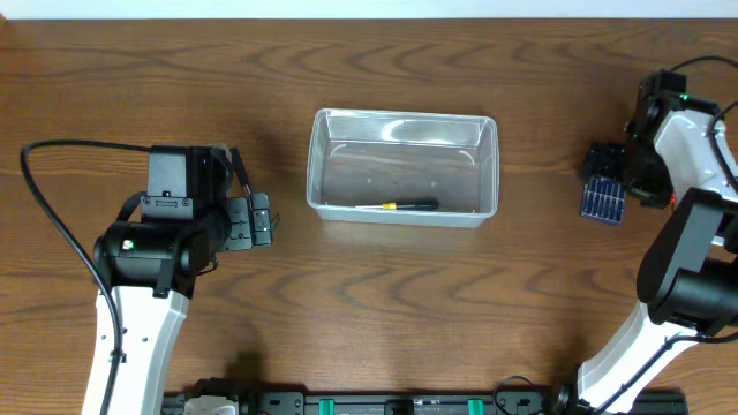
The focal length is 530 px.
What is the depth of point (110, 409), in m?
0.40
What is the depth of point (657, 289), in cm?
50.7
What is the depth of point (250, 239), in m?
0.63
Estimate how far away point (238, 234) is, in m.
0.63
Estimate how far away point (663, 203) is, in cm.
81.4
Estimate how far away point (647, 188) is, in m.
0.81
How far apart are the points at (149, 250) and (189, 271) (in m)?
0.04
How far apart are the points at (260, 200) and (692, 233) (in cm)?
46.7
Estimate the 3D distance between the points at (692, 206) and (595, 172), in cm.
35.1
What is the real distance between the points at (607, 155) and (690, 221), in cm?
36.8
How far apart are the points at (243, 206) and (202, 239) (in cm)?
13.9
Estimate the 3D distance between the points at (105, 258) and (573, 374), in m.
0.60
